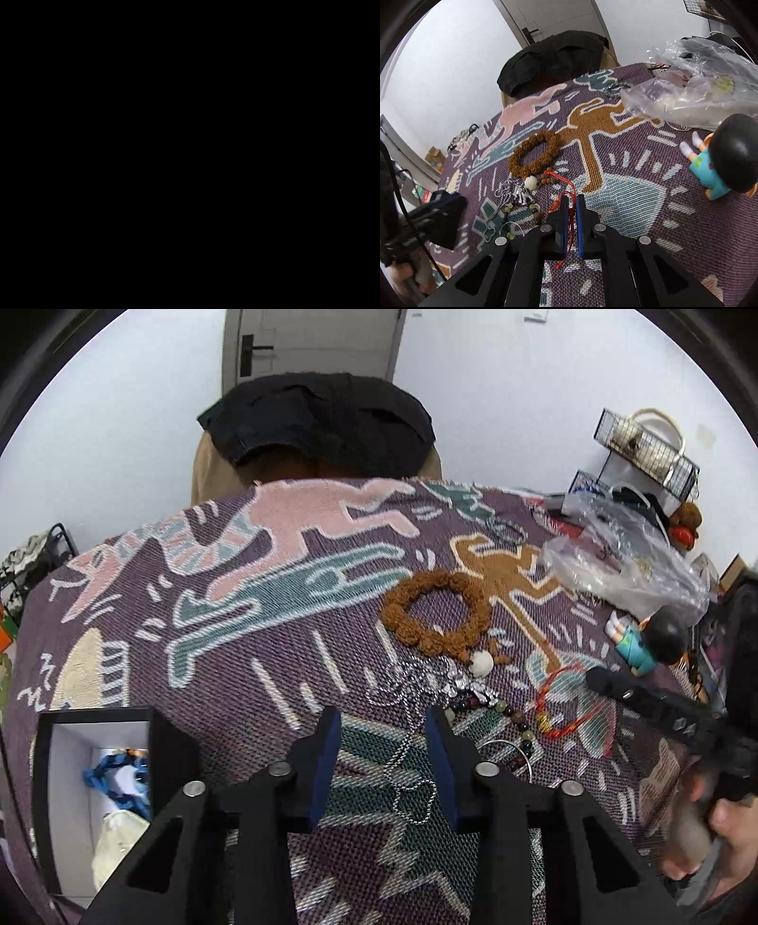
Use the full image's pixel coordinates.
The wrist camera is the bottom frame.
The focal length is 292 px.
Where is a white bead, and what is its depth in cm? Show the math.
Position in the image: (482, 662)
Edge pixels: (477, 678), (485, 650)
Size in pixels = sqrt((485 - 477)**2 + (678 - 650)**2) = 29 px
Real size ~ 2.1 cm
Depth = focal length * real size / size in pixels = 292 * 2.1 / 29 = 21.1 cm
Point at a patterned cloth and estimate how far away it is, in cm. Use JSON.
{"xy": [236, 688], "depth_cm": 17.3}
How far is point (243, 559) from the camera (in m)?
0.25
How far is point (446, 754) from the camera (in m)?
0.09
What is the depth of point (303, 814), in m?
0.07
